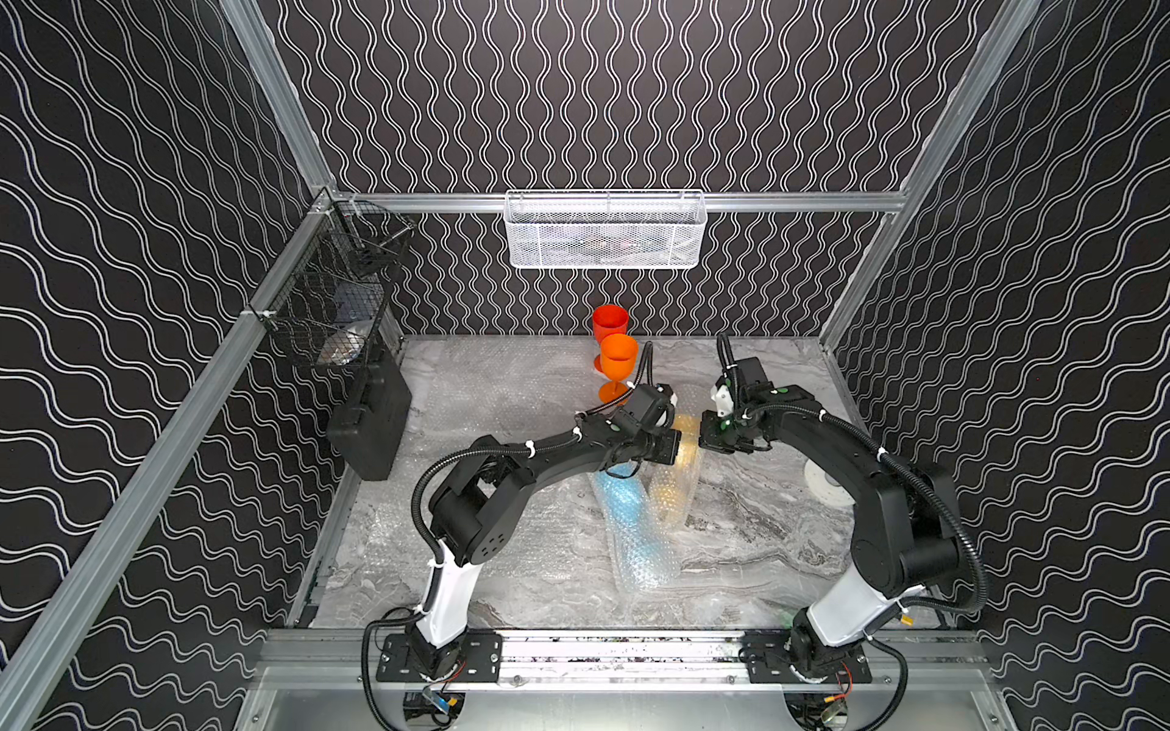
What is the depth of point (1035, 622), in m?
0.666
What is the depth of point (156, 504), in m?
0.538
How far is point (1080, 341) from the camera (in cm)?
105.9
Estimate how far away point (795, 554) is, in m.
0.874
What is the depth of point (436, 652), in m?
0.633
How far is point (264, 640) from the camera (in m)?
0.777
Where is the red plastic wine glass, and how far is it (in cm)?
(611, 318), 108.4 cm
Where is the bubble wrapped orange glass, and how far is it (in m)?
(566, 548), 0.878 m
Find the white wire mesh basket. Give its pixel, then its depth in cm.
(585, 224), 61.0 cm
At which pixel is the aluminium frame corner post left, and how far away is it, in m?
(302, 135), 0.830 m
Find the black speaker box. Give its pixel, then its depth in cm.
(367, 430), 83.0 cm
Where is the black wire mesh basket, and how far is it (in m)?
(328, 306), 0.955 m
